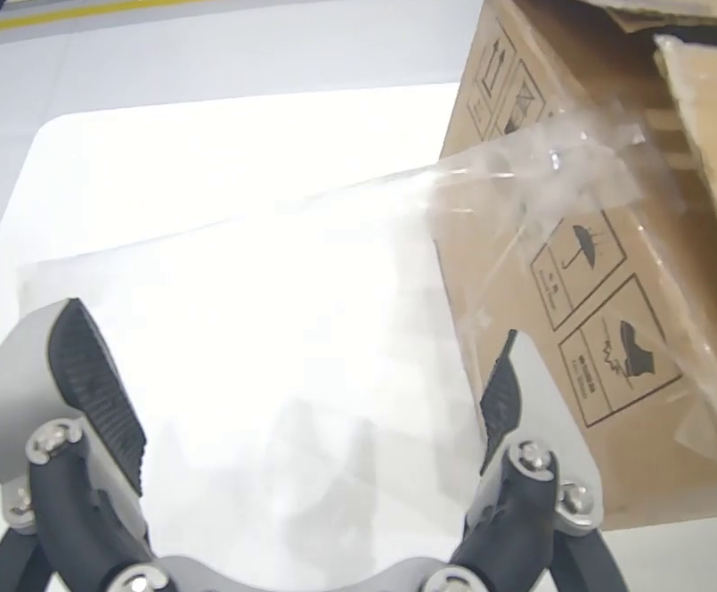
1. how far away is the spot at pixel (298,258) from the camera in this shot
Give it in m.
approximately 0.317 m
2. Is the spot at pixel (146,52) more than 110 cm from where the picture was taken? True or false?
true
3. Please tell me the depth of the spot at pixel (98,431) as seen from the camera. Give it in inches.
approximately 3.0 in
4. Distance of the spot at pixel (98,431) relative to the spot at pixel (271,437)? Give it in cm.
approximately 17.6 cm
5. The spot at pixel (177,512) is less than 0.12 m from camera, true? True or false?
false
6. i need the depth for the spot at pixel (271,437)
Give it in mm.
approximately 244 mm
